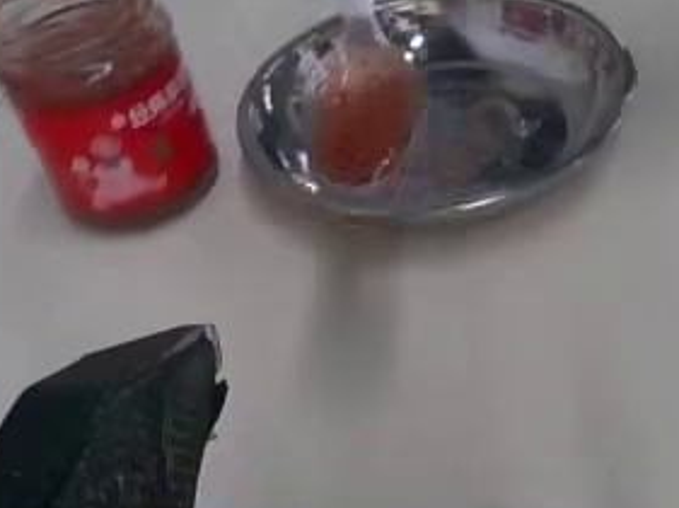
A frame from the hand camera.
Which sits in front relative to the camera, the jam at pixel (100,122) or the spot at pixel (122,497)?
The spot at pixel (122,497)

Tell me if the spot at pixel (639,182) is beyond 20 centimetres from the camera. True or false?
True

